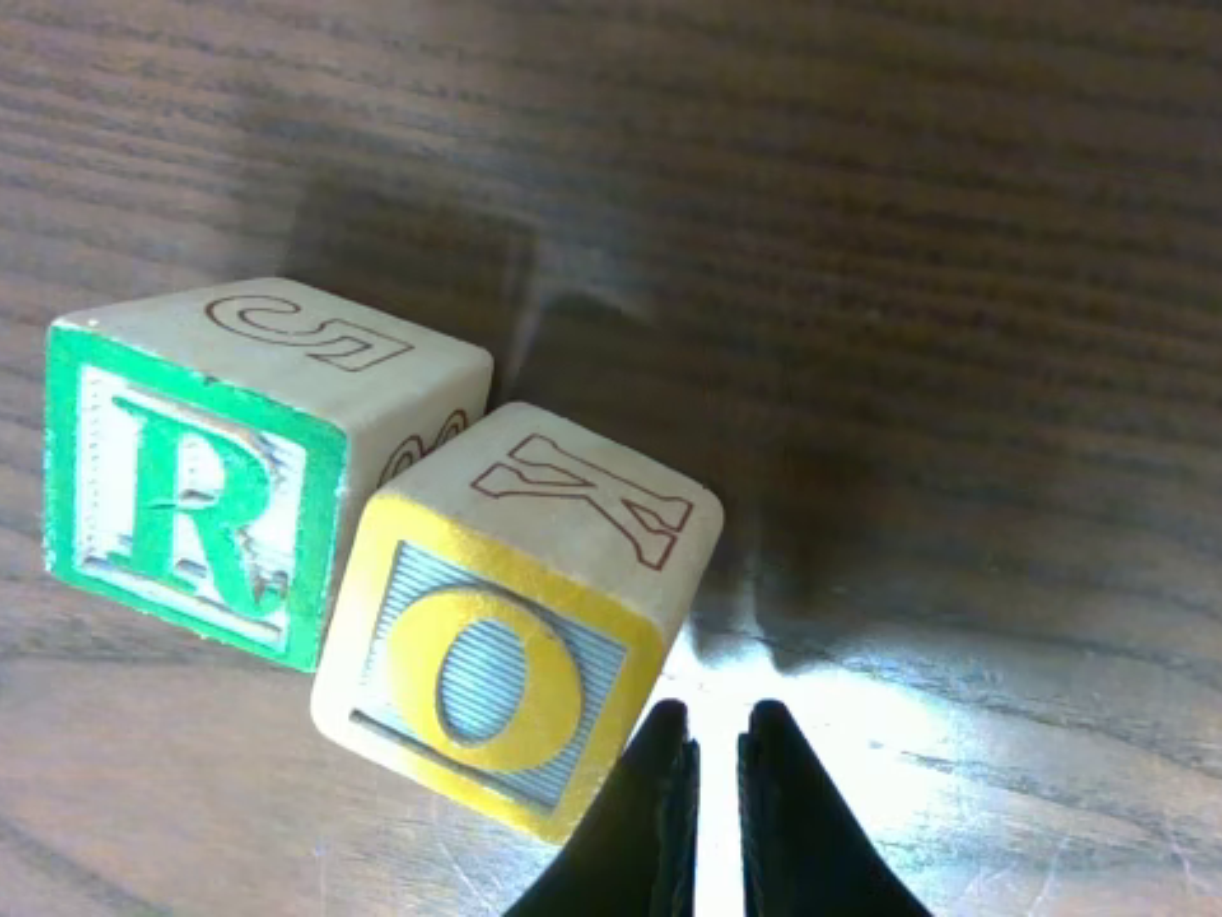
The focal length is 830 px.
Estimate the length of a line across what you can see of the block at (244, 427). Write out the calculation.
Real span ≈ 3.9 cm
Opposite edges: (174, 622), (297, 284)
Span in the image = √((297 − 174)² + (622 − 284)²) = 360 px
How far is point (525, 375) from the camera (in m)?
0.098
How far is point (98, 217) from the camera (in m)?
0.101
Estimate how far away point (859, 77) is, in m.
0.081
